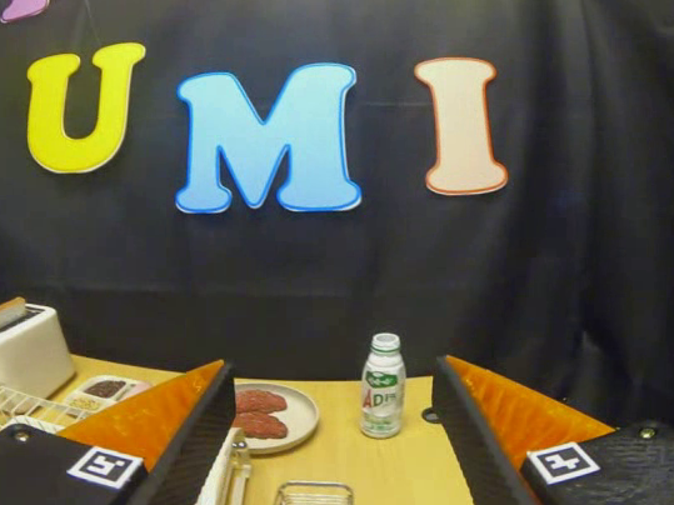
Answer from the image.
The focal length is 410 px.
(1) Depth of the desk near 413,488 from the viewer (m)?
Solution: 0.445
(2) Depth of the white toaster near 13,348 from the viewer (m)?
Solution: 0.500
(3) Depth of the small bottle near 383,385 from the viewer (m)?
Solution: 0.534
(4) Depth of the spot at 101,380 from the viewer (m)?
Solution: 0.674
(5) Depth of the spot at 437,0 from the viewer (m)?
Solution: 0.675
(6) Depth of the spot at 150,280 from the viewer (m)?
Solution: 0.768
